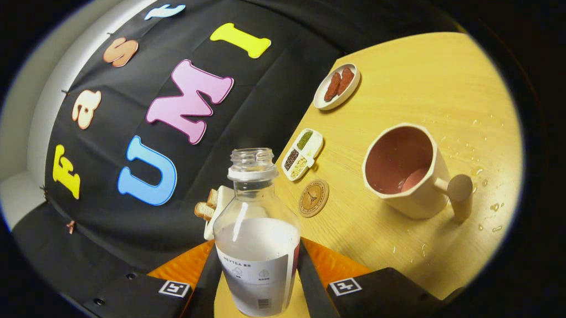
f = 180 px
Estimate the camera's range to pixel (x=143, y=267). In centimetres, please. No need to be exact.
Around 64 cm.
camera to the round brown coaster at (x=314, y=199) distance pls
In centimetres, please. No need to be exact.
It's 36 cm away.
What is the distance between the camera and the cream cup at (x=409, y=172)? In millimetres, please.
The depth is 193 mm.
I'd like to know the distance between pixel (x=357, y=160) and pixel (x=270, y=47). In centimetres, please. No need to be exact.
Close to 75 cm.
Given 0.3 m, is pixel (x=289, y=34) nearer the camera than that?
no
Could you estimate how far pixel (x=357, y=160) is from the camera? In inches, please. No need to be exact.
That's 13 in.
